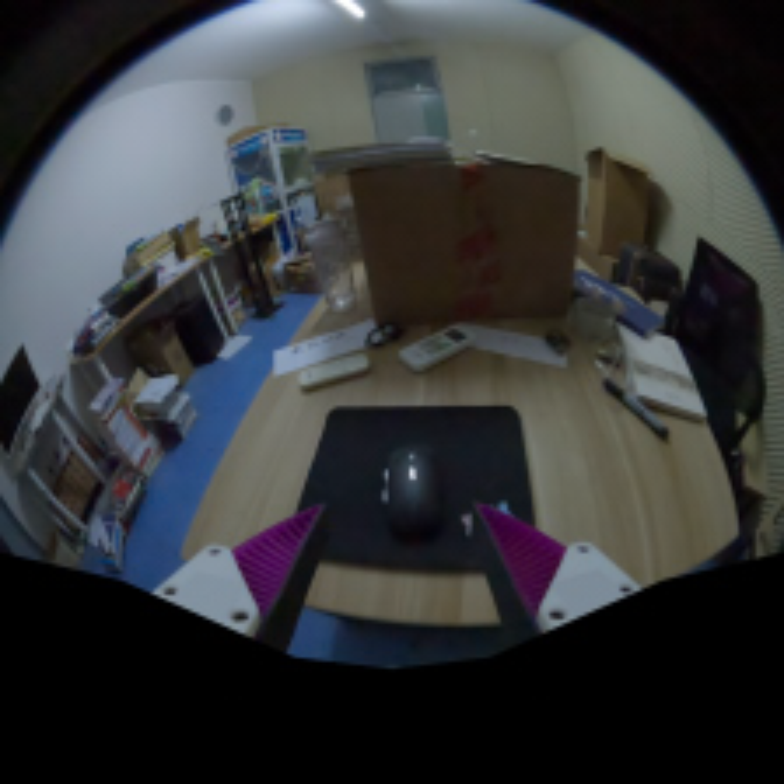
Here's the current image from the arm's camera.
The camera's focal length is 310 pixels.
- Suppose the large cardboard box near (446, 243) and the dark computer mouse traded containers that were each made to measure. Which would end up with spare room, the dark computer mouse or the large cardboard box near (446, 243)?
A) the large cardboard box
B) the dark computer mouse
- B
- Photographed from the same distance, which would take up more pixels in the image, the dark computer mouse or the large cardboard box near (446, 243)?
A) the dark computer mouse
B) the large cardboard box
- B
